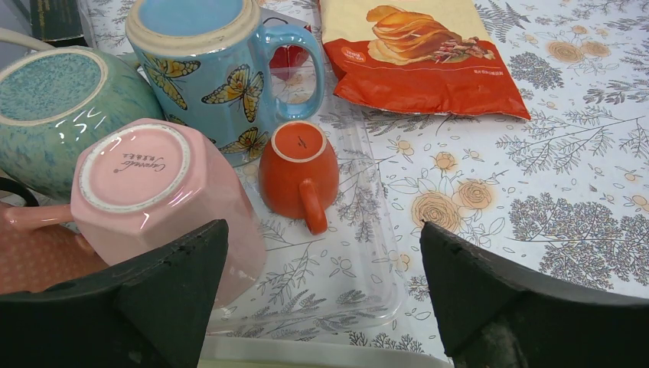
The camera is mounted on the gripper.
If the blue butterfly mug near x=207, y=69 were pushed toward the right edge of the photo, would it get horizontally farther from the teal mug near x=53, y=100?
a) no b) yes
b) yes
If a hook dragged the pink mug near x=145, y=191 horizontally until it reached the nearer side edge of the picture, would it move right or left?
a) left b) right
a) left
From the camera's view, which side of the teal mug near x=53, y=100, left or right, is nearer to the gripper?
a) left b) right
b) right
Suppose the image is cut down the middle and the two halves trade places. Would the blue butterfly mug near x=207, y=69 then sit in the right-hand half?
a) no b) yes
b) yes
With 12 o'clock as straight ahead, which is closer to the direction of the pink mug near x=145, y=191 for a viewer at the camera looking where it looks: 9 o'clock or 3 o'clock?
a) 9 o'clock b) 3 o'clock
a) 9 o'clock
